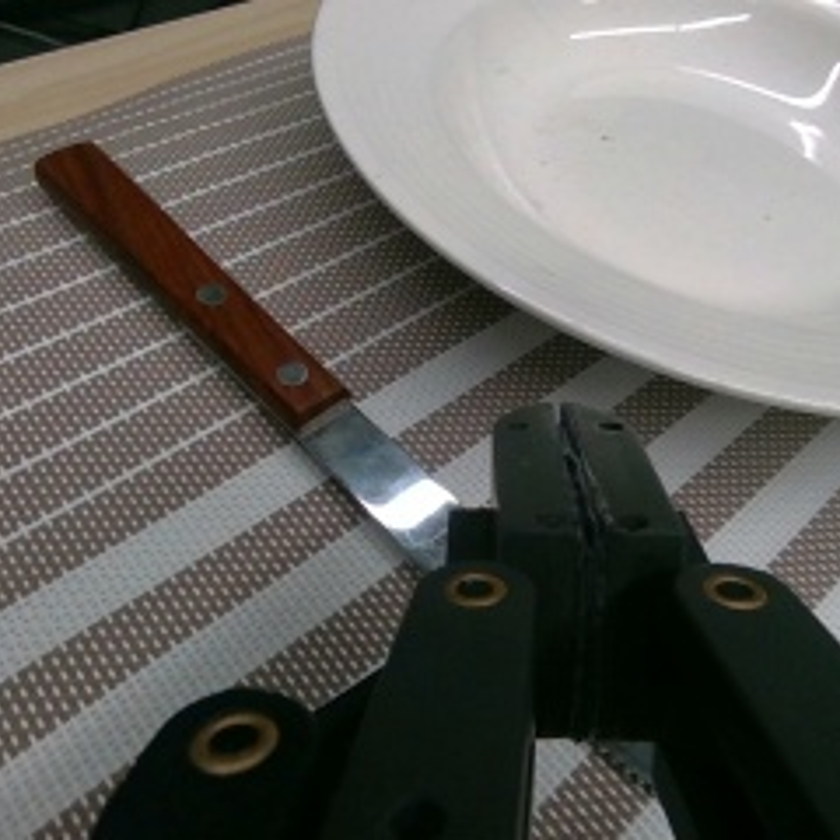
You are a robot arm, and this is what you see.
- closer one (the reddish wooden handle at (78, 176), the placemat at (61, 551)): The placemat
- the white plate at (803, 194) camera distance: 0.212 m
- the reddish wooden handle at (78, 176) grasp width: 0.013 m
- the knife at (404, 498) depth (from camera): 0.143 m
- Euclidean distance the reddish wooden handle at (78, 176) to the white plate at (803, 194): 0.189 m
